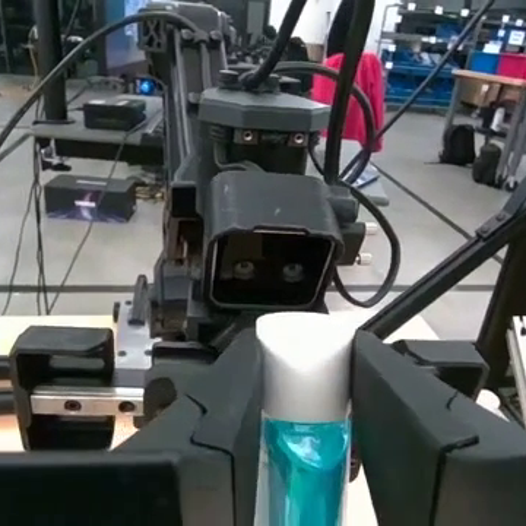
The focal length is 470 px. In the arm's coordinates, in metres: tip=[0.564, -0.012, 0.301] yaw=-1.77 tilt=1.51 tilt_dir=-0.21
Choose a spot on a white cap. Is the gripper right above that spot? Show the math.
White cap: pixel (306, 368)
Going straight down, the gripper lands at: (300, 350)
Offset right in the picture: about 0.000 m
Offset up in the picture: about -0.014 m
Picture right, in the arm's axes = (cos(yaw), sin(yaw)) = (cos(-1.77), sin(-1.77)) = (-0.198, -0.980)
Picture up, in the arm's axes = (-sin(yaw), cos(yaw)) = (0.980, -0.198)
Move = offset right * picture right + offset up * picture up = 0.000 * (-0.198, -0.980) + (-0.014) * (0.980, -0.198) = (-0.014, 0.003) m
Target = tip + move = (0.564, -0.012) + (-0.014, 0.003) = (0.550, -0.009) m
Distance to move = sqrt((-0.014)^2 + 0.003^2) = 0.014 m
Lined up (within 0.02 m)? 0.014 < 0.02, so yes
